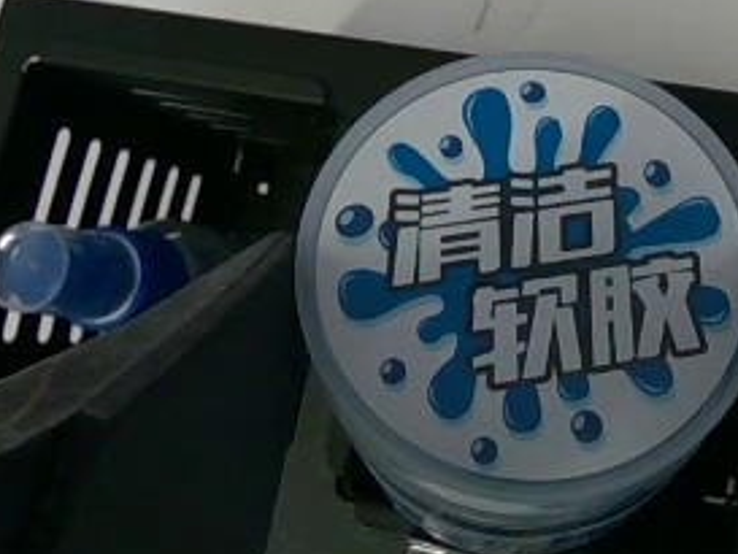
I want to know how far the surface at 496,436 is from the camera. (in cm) The depth is 12.6 centimeters.
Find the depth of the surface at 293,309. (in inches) It's about 5.6 inches away.
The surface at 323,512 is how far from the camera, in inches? Somewhere near 8.4 inches.
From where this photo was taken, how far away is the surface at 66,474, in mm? That's 86 millimeters.
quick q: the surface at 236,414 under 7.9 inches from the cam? yep
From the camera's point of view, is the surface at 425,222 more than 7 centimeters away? yep
